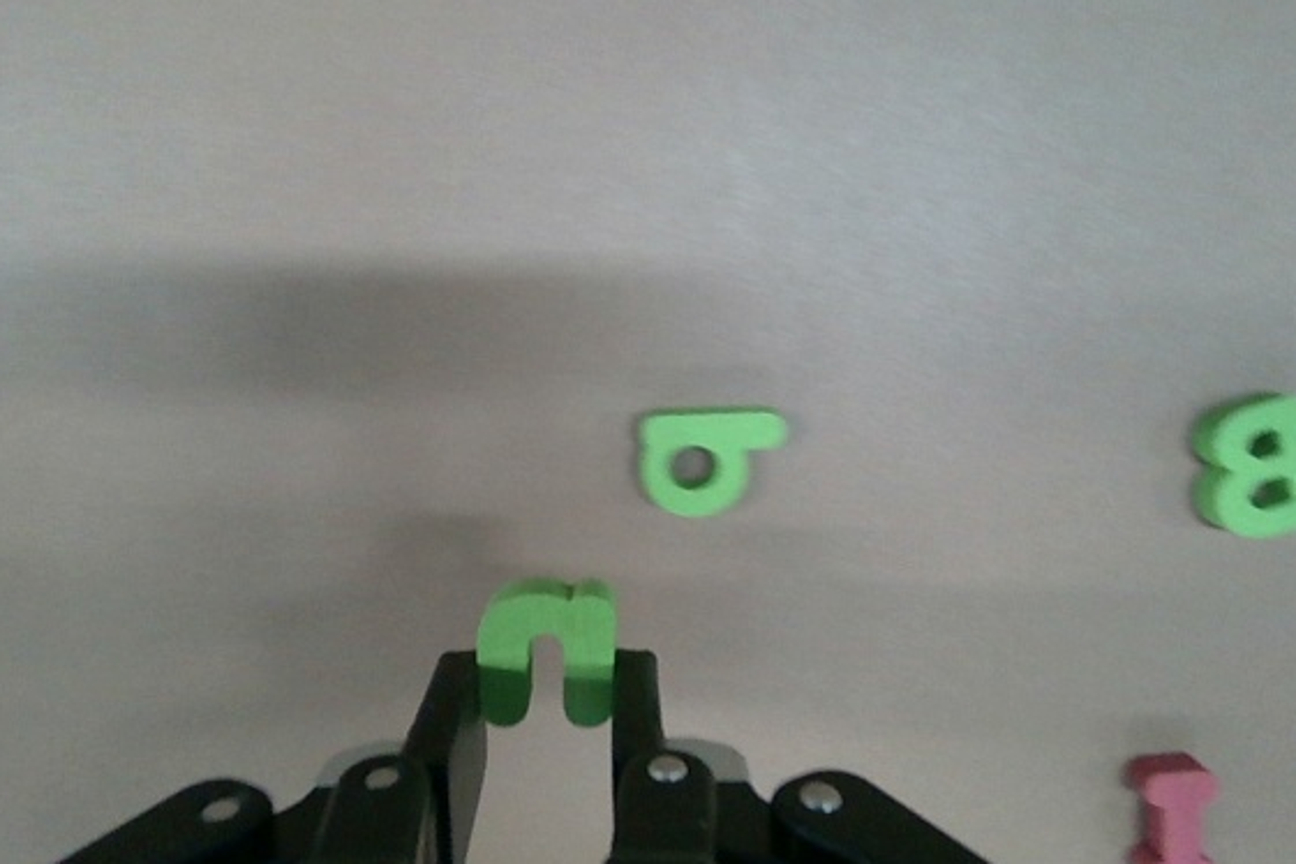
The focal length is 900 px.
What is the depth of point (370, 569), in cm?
21.6
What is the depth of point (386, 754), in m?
0.120
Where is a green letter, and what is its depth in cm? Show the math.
Location: (1264, 486)
Endpoints: (1241, 403), (1272, 535)
Span in the image = sqrt((1272 - 1241)**2 + (535 - 403)**2) = 136 px
Real span ~ 3.3 cm
Depth = focal length * real span / span in the image = 900 * 3.3 / 136 = 21.8 cm
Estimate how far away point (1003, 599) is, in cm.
21.5
